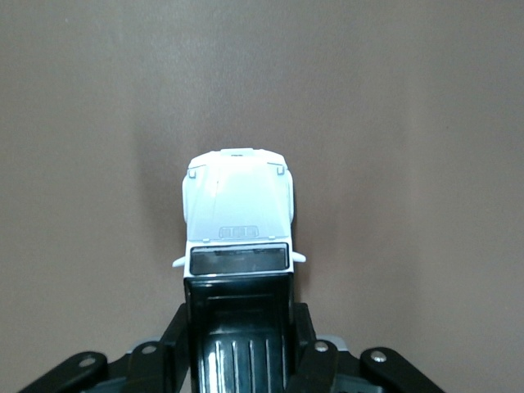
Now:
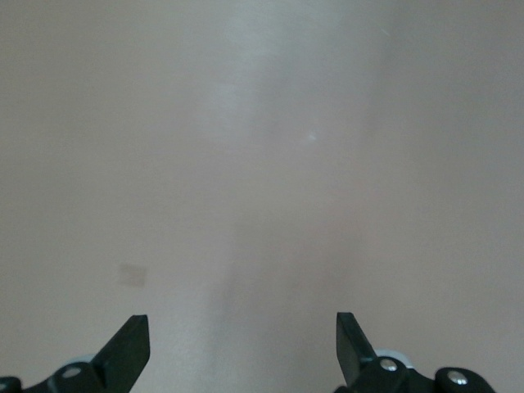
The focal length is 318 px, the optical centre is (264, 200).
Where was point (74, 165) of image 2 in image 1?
out of view
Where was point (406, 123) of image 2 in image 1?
out of view
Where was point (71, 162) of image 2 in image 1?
out of view
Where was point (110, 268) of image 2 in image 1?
out of view
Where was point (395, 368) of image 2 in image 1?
on the gripper
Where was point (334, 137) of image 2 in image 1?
out of view
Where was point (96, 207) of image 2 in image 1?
out of view
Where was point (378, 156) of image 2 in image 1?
out of view
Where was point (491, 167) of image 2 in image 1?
out of view
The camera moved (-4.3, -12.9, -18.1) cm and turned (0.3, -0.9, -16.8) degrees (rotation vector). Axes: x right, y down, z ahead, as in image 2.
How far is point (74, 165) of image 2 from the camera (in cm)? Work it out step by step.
In image 1: out of view, so can't triangulate
Depth by eye ≈ 33.5 cm
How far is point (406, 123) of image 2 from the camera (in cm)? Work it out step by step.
In image 1: out of view, so can't triangulate
Depth by eye ≈ 33.4 cm
